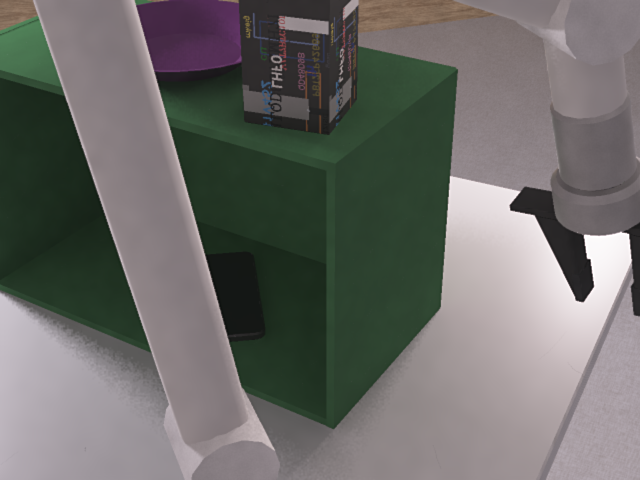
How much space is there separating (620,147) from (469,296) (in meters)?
0.40

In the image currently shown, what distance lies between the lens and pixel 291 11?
2.366 feet

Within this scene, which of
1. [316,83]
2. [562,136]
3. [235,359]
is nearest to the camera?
[562,136]

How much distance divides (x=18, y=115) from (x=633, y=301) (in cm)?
60.7

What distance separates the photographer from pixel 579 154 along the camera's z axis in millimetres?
647

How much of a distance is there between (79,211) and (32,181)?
86mm

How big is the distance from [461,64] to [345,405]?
289.7cm

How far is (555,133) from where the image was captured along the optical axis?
0.66 meters

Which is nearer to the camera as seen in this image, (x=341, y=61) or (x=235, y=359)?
(x=341, y=61)

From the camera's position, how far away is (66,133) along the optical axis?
1058 millimetres

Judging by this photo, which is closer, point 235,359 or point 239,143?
point 239,143

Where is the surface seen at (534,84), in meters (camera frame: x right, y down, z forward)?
(0.730, -0.529, 3.461)

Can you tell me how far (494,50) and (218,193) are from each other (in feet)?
9.23

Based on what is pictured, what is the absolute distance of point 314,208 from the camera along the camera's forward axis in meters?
1.03

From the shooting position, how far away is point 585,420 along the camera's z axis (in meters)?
2.03

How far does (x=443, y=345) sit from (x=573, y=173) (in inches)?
12.91

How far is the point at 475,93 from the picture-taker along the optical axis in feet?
11.15

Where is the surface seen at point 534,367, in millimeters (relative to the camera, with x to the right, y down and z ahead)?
(195, 116, 924)

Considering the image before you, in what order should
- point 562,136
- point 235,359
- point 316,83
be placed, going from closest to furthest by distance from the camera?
point 562,136, point 316,83, point 235,359

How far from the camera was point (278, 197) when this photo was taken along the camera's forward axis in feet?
3.45

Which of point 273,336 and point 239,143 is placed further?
point 273,336

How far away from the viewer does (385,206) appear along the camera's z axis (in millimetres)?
819

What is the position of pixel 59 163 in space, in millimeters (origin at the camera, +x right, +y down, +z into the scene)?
(-272, -80, 1061)
